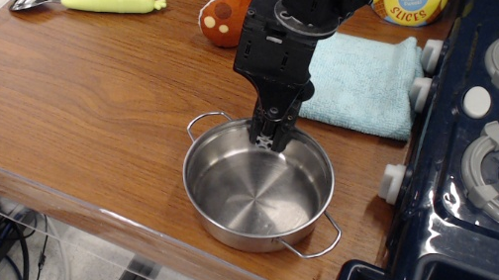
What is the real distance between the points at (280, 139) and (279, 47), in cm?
7.7
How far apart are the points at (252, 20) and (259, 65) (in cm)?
3.3
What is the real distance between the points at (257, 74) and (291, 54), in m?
0.028
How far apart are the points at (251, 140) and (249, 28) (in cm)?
8.9
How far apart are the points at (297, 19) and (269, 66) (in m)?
0.038
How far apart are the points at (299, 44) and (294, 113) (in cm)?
4.9
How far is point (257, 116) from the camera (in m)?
0.402
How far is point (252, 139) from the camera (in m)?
0.422
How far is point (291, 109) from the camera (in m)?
0.391
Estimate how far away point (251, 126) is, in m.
0.412
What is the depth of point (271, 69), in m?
0.384
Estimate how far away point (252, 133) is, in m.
0.416
